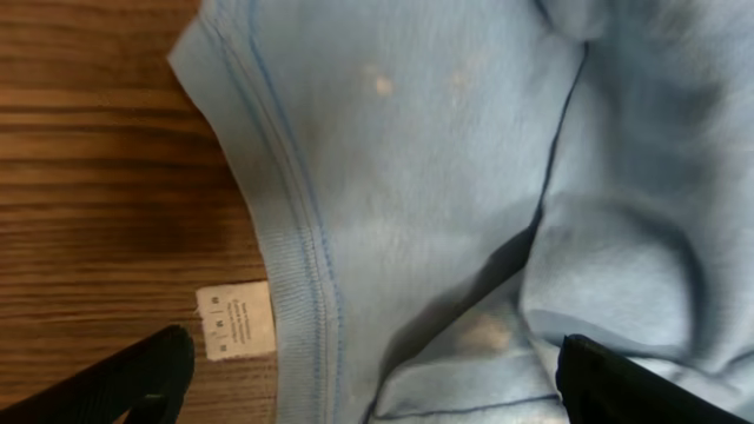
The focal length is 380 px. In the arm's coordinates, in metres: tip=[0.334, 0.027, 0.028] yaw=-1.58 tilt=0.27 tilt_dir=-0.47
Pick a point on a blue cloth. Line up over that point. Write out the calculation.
Blue cloth: at (441, 127)
Going straight down, the gripper lands at: (363, 291)
Offset right in the image ≈ 0.025 m
Offset up in the image ≈ 0.054 m
Image right, in the arm's axes = (cos(yaw), sin(yaw)) = (cos(-1.58), sin(-1.58)) = (-0.009, -1.000)
Image up, in the arm's axes = (-sin(yaw), cos(yaw)) = (1.000, -0.009)
Move = offset right × image right + offset up × image up = 0.025 × (-0.009, -1.000) + 0.054 × (1.000, -0.009) = (0.054, -0.025) m
Target = tip + move = (0.334, 0.027) + (0.054, -0.025) = (0.388, 0.002) m
Length of the move = √(0.054² + (-0.025)²) = 0.060 m
Lined up before moving (within 0.02 m)? 0.060 ≥ 0.02, so no
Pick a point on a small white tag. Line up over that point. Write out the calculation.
Small white tag: at (233, 304)
Going straight down, the gripper lands at: (363, 291)
Offset right in the image ≈ -0.043 m
Offset up in the image ≈ -0.003 m
Image right, in the arm's axes = (cos(yaw), sin(yaw)) = (cos(-1.58), sin(-1.58)) = (-0.009, -1.000)
Image up, in the arm's axes = (-sin(yaw), cos(yaw)) = (1.000, -0.009)
Move = offset right × image right + offset up × image up = -0.043 × (-0.009, -1.000) + (-0.003) × (1.000, -0.009) = (-0.003, 0.043) m
Target = tip + move = (0.334, 0.027) + (-0.003, 0.043) = (0.331, 0.070) m
Length of the move = √((-0.003)² + 0.043²) = 0.043 m
Lined up before moving (within 0.02 m)? 0.043 ≥ 0.02, so no
